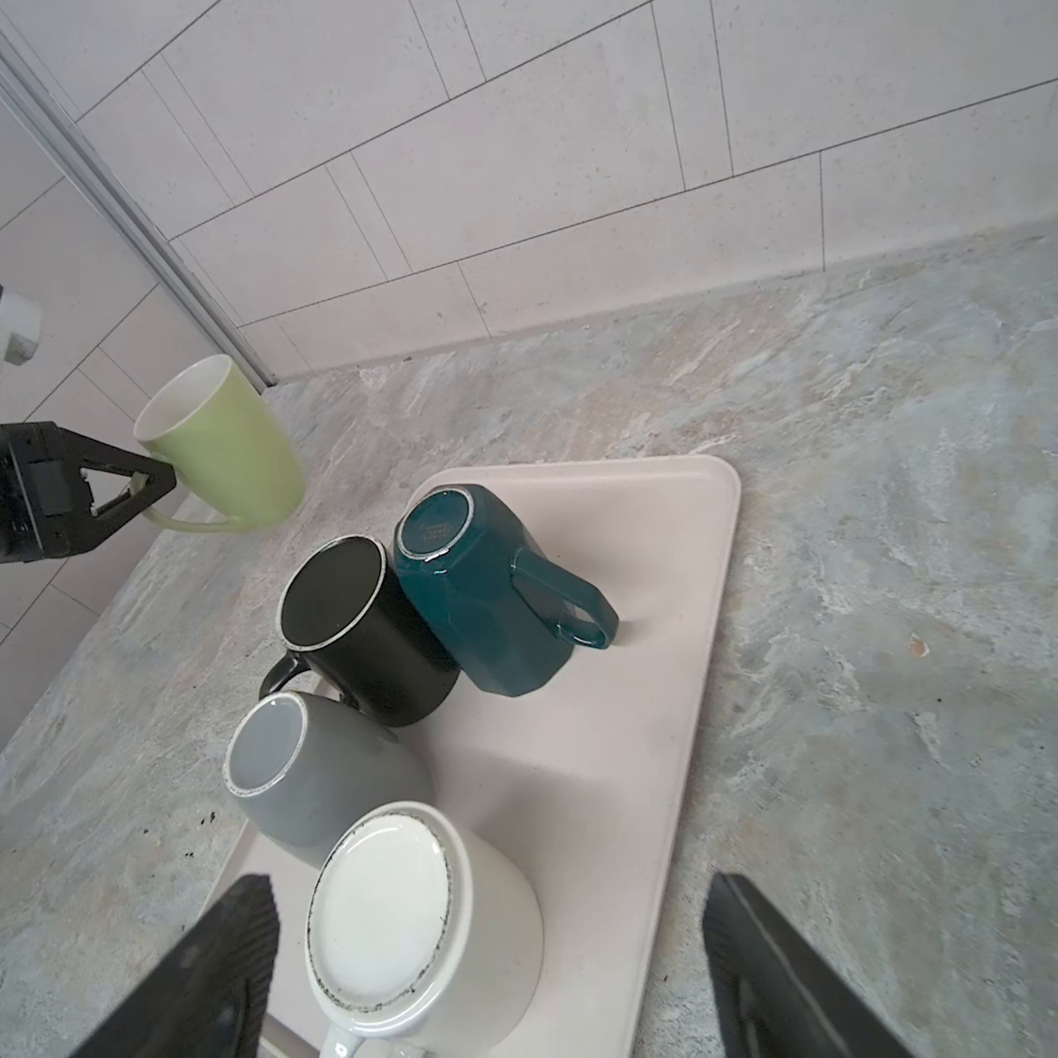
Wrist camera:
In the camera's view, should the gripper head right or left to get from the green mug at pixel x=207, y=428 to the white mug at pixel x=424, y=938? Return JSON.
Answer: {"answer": "right"}
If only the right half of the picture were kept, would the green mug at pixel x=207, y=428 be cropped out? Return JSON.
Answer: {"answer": "yes"}
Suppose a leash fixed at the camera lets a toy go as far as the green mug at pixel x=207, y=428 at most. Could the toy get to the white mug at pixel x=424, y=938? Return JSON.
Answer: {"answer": "yes"}
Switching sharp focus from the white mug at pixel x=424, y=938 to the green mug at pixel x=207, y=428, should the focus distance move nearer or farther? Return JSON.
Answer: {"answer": "farther"}
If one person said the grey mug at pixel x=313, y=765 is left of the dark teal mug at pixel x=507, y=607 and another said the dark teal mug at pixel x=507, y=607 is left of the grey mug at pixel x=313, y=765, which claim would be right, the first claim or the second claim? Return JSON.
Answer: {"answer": "the first claim"}
